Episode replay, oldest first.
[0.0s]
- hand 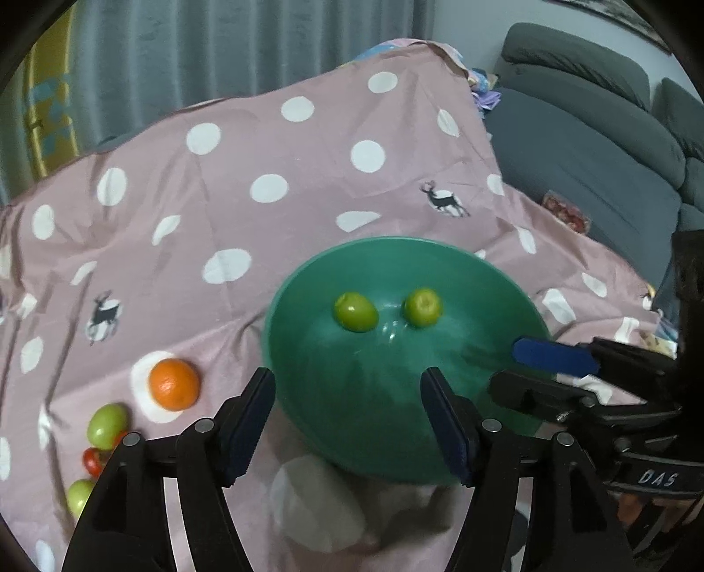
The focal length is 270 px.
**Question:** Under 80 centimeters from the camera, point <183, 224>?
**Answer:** Yes

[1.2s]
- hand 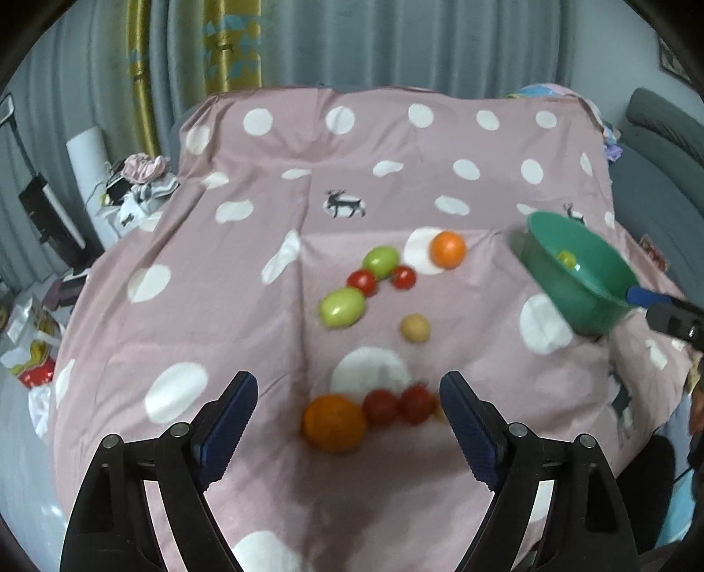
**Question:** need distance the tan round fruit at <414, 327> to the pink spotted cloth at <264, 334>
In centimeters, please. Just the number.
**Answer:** 13.6

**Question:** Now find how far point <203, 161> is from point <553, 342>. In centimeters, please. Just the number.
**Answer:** 70.3

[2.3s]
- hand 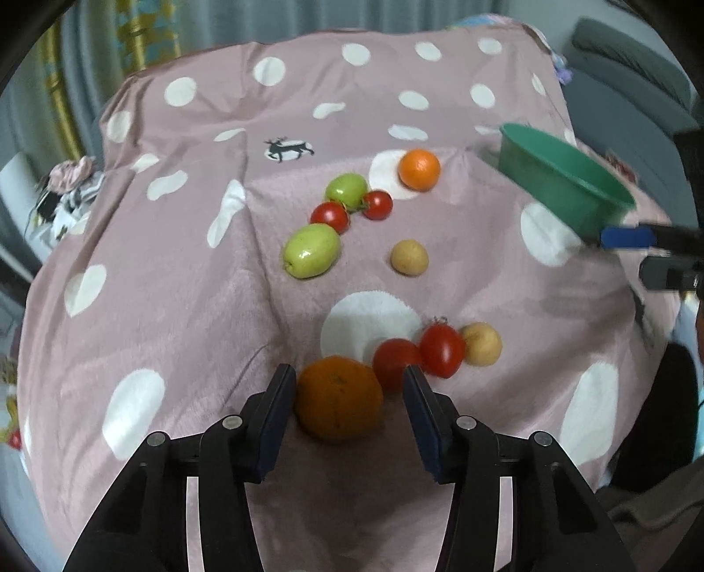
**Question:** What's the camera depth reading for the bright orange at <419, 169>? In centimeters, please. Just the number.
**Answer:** 24.9

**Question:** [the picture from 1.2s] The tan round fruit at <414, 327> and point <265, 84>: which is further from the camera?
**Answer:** point <265, 84>

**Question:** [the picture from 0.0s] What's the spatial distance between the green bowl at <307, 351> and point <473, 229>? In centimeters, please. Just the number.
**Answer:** 37.0

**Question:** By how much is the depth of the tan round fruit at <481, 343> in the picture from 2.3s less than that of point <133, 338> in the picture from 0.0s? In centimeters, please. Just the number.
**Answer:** 9.6

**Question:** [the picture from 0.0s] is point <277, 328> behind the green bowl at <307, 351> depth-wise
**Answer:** No

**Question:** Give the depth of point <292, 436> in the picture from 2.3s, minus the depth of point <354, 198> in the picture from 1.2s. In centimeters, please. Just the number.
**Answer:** -34.2

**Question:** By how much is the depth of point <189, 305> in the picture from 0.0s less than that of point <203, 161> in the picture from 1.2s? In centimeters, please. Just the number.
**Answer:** 21.0

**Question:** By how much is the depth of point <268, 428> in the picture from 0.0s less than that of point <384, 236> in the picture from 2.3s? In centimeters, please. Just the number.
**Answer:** 6.2

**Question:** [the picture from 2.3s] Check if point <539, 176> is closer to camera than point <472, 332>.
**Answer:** No

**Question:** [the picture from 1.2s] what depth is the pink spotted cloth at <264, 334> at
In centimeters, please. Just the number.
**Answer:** 22.9

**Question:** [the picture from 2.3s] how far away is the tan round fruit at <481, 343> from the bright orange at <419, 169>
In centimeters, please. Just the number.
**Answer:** 19.2

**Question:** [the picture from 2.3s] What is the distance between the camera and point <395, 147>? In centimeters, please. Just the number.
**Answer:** 34.4

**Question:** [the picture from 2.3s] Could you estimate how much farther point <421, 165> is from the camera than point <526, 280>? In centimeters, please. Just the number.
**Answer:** 5.5

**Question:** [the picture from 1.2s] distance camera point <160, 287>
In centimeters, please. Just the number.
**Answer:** 28.8

